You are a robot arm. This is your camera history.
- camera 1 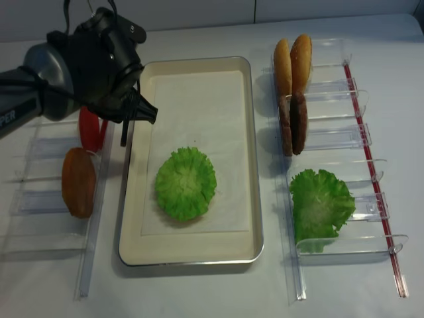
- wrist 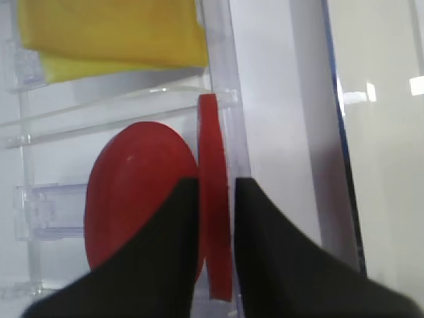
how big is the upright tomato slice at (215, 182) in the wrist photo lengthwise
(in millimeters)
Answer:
The longest measurement of the upright tomato slice at (215, 182) in the wrist photo is around 69 millimeters.
